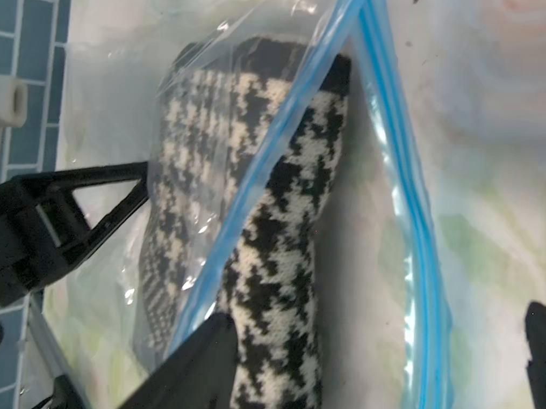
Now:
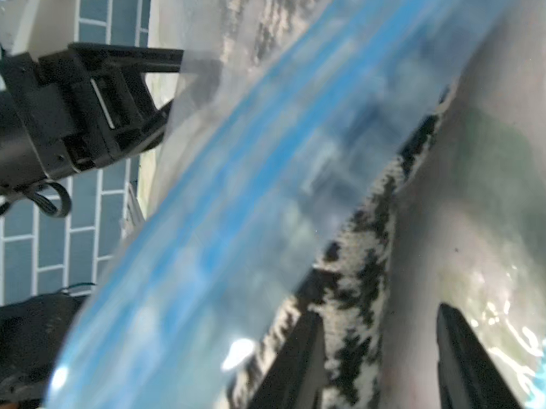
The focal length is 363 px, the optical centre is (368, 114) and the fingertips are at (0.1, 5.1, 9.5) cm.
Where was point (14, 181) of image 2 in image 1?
out of view
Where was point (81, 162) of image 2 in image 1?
[29, 284]
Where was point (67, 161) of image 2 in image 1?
[16, 285]
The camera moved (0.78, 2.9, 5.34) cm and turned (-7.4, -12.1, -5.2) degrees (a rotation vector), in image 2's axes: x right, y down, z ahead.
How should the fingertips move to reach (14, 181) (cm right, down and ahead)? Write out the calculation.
Match in image 1: out of view, so can't triangulate
Depth ≈ 21.7 cm
Right of the camera ≈ -21.3 cm
Down from the camera ≈ 3.7 cm
From the fingertips = (right, down, depth) − fingertips = (-21.3, 3.7, 21.7) − (0.1, 5.1, 9.5) = (-21.4, -1.4, 12.2) cm
Between the fingers? no
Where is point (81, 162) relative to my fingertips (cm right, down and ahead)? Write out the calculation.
Match in image 1: (29, 284)
Lens distortion: small
Without the rotation = (29, 284) rotated by (7.4, 12.1, 5.2) degrees = (151, 188)
Parallax in x = 151 − 81 = 70 px
Pixels from centre = 151 − 368 = -217 px
Depth = (focal length × move right − pixels from centre × move ahead) ÷ parallax = (363 × 0.78 − (-217) × 5.34) ÷ 70 = (283.14 − (-1158.78)) ÷ 70 = 1441.92 ÷ 70 = 20.6 cm
Right of the camera ≈ -16.4 cm
Down from the camera ≈ 2.5 cm
From the fingertips = (right, down, depth) − fingertips = (-16.4, 2.5, 20.6) − (0.1, 5.1, 9.5) = (-16.5, -2.6, 11.1) cm
Between the fingers? no
